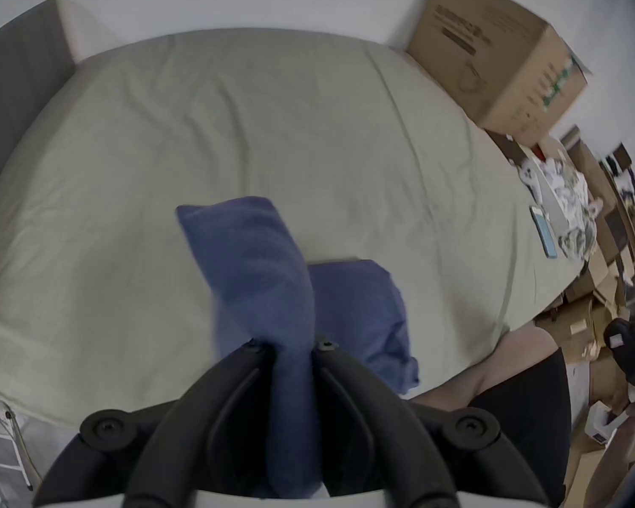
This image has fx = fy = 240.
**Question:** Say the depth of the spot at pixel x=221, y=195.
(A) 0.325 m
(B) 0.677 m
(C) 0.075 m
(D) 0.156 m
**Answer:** A

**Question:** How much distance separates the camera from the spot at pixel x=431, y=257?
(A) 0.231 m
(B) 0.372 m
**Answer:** B

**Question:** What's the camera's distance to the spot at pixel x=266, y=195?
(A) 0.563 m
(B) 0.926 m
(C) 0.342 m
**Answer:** C

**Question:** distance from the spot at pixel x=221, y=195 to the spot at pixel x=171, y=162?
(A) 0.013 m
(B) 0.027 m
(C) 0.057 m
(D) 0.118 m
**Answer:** D

